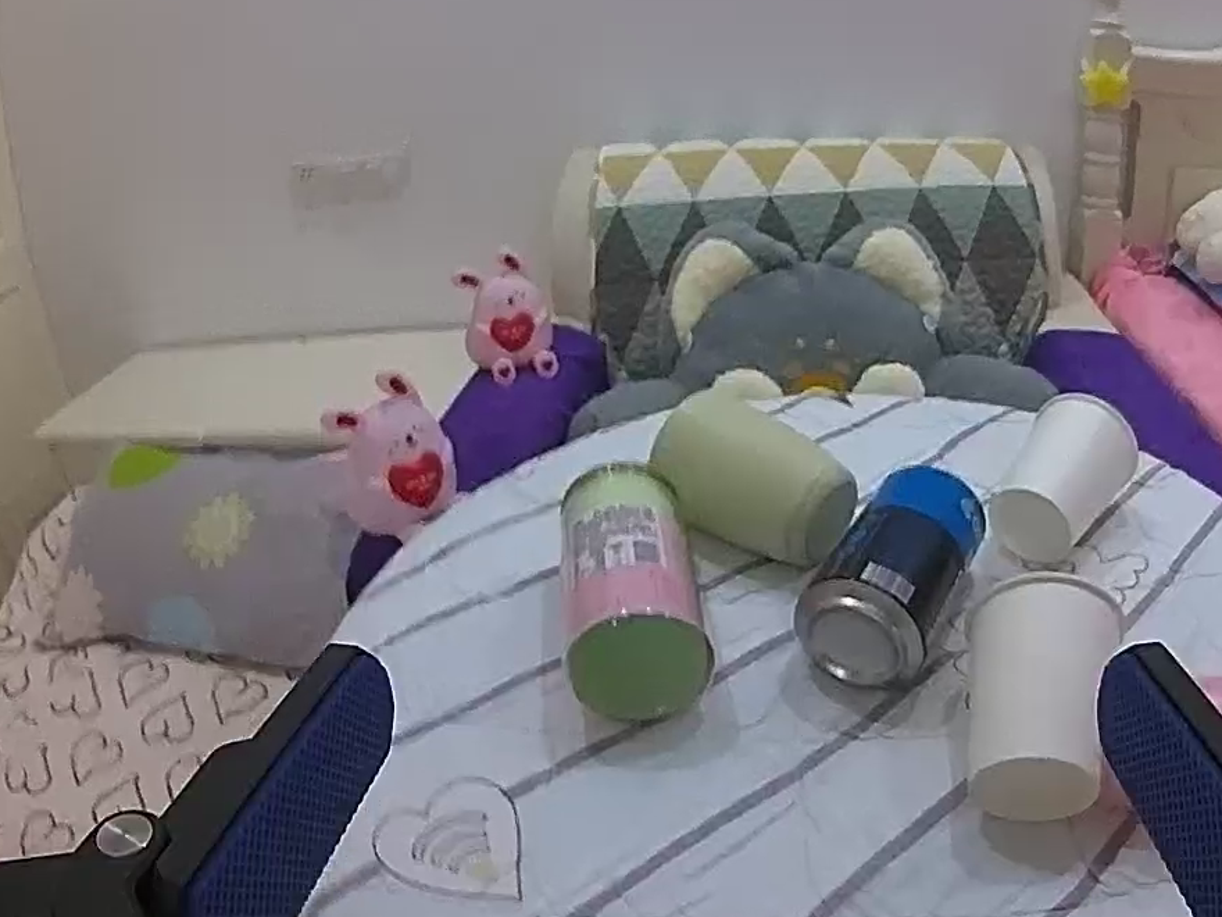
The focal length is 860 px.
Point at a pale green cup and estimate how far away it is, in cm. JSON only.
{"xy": [750, 482], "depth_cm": 47.2}
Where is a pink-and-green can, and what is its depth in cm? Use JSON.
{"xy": [629, 603], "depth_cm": 36.1}
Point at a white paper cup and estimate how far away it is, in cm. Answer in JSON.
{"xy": [1038, 691], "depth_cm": 30.9}
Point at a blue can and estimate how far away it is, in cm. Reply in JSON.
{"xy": [890, 588], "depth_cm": 37.3}
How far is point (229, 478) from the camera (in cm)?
109.8
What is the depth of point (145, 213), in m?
1.441
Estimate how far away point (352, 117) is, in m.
1.351
